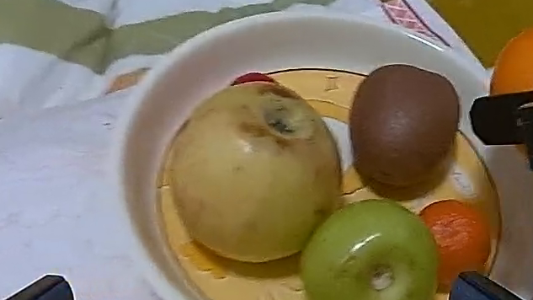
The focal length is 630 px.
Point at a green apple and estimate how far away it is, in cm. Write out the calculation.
Location: (370, 260)
Edge pixels: (301, 272), (436, 272)
Span in pixels = 436 - 301 = 135 px
Actual span ~ 4.9 cm
Depth = focal length * actual span / span in pixels = 630 * 4.9 / 135 = 22.9 cm
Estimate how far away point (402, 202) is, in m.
0.29
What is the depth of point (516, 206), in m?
0.28
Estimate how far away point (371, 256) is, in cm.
21.5
